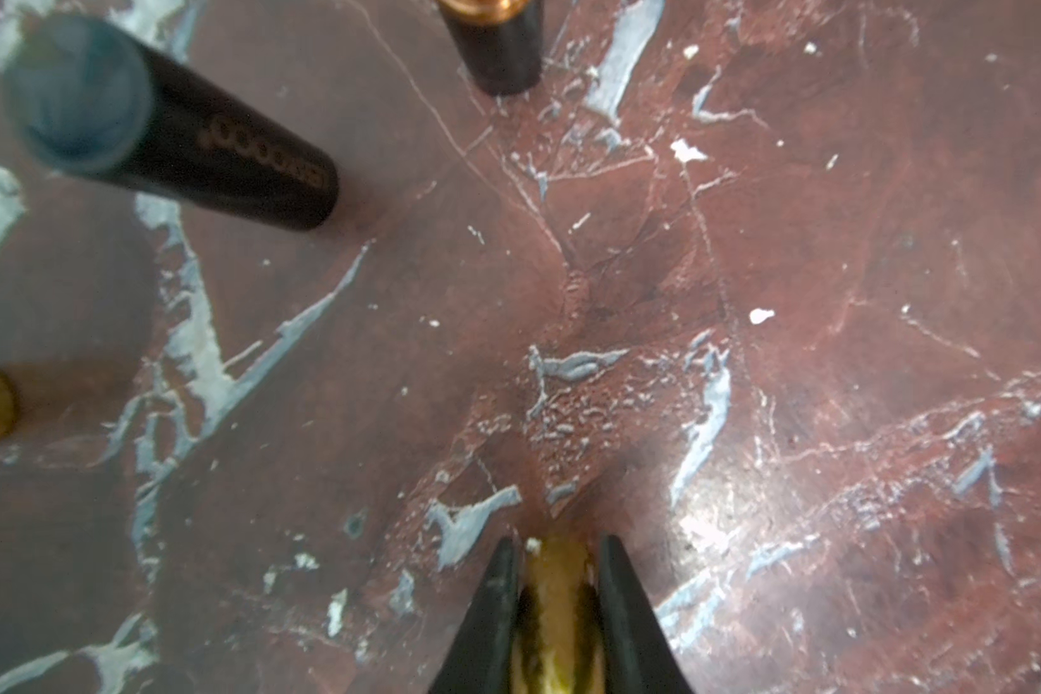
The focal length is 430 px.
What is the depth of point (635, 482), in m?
0.103
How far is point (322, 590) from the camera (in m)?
0.105
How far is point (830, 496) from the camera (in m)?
0.103
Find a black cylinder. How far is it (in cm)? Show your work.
Position in the image: (113, 112)
Edge pixels: (139, 190), (203, 79)
Span in the image = sqrt((203 - 139)**2 + (190 - 79)**2) = 128 px
Actual span ~ 1.8 cm
Distance from the camera = focal length * actual span / span in the image = 430 * 1.8 / 128 = 6.0 cm
